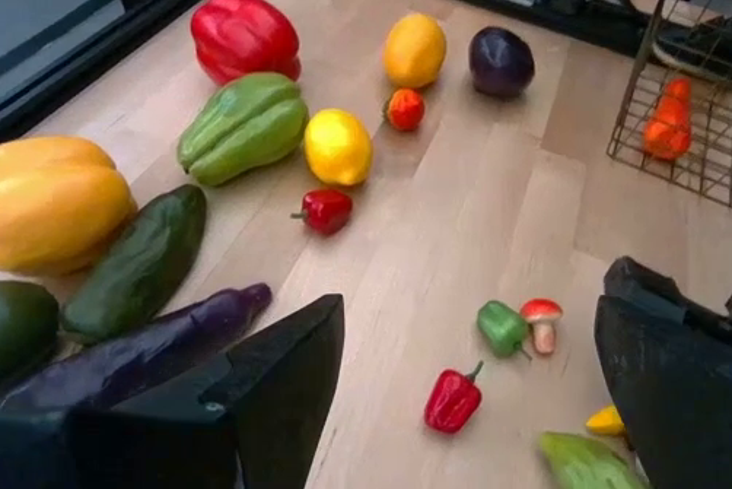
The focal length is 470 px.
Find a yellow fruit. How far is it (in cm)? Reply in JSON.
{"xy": [414, 50], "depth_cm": 42.9}
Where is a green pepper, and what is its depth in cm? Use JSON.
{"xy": [242, 135], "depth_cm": 33.9}
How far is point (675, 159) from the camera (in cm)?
45.7
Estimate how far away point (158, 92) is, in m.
0.412
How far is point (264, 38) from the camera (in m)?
0.379
